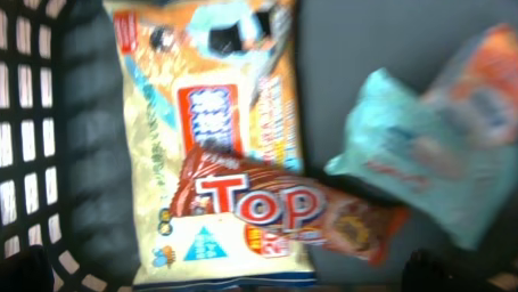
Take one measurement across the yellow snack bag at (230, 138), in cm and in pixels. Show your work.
Real size ≈ 12.1 cm
Edge pixels: (128, 148), (297, 133)
Size in the image = √((297 - 128)² + (148 - 133)²) = 170 px
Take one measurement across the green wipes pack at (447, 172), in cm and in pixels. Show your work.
Real size ≈ 12.9 cm
Edge pixels: (348, 117), (503, 203)
Size in the image = √((503 - 348)² + (203 - 117)²) = 177 px
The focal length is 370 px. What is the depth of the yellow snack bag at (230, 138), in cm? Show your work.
Distance from the camera = focal length × real size / size in the image = 370 × 12.1 / 170 = 26.3 cm
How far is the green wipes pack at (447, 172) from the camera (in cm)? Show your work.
Distance from the camera = focal length × real size / size in the image = 370 × 12.9 / 177 = 27.0 cm
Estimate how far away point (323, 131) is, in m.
0.28
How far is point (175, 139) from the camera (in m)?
0.26
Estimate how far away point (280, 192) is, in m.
0.25
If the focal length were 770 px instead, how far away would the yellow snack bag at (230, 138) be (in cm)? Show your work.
Distance from the camera = focal length × real size / size in the image = 770 × 12.1 / 170 = 54.8 cm
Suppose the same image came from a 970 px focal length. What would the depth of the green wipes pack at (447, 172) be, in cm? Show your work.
Distance from the camera = focal length × real size / size in the image = 970 × 12.9 / 177 = 70.7 cm
